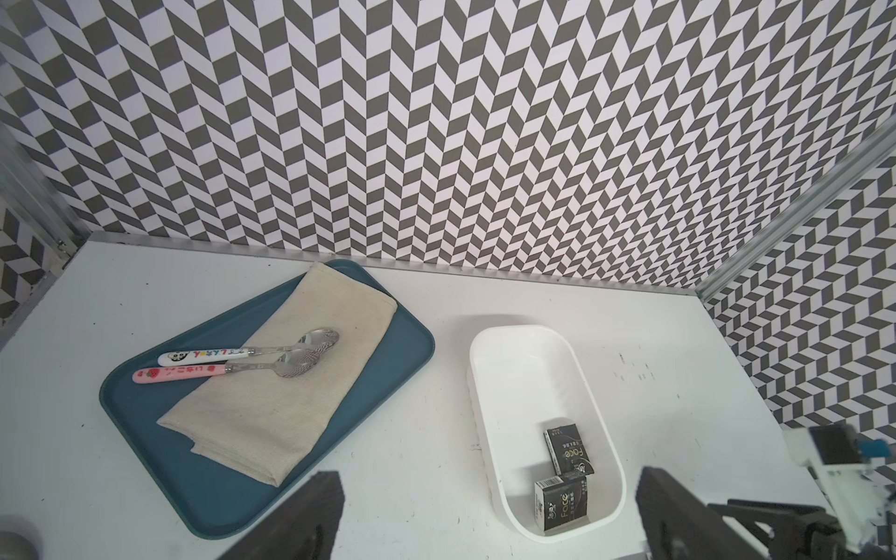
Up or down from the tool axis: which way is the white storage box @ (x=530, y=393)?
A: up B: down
B
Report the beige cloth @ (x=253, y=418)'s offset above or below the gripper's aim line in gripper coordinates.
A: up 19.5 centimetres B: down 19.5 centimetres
B
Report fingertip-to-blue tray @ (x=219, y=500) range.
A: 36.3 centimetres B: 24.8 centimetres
A
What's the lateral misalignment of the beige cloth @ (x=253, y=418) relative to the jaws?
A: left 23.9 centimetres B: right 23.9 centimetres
A
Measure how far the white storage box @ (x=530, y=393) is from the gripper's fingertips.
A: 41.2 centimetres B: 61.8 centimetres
A
